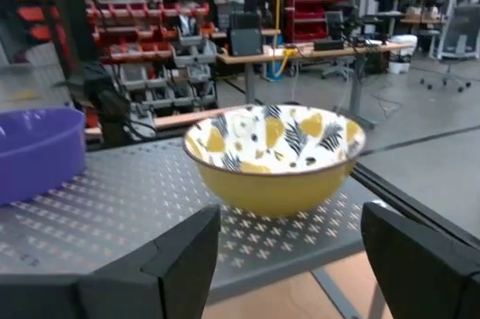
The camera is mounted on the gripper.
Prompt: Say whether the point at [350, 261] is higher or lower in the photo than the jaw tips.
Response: In the photo, the point at [350, 261] appears lower than the jaw tips.

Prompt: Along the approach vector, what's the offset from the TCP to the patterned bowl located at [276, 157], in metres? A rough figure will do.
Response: 0.14 m from the fingertips.

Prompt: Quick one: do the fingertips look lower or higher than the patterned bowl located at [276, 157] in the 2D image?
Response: In the 2D image, the fingertips appear lower than the patterned bowl located at [276, 157].

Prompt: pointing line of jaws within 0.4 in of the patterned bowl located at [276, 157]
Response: No.

